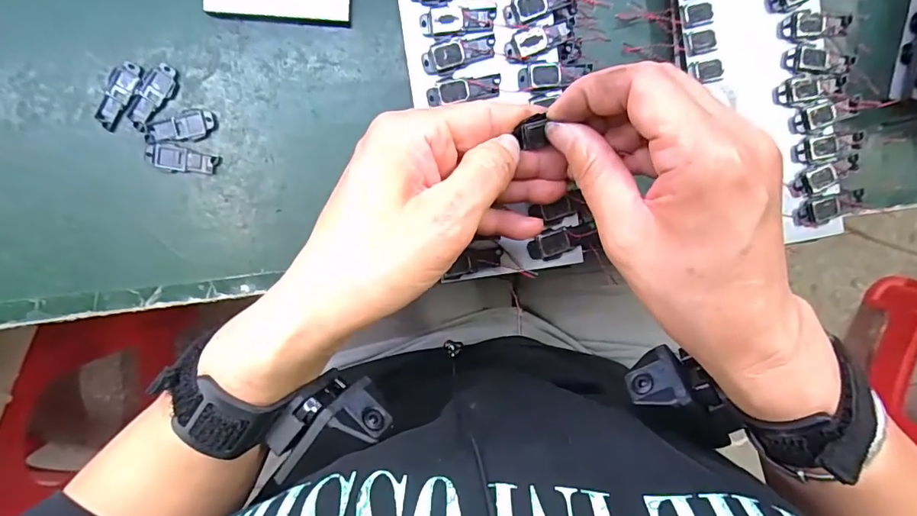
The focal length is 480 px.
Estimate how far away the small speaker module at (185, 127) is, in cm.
27.7
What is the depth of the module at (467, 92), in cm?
25.6
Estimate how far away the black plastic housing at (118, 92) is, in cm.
27.4
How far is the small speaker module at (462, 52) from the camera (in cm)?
25.5
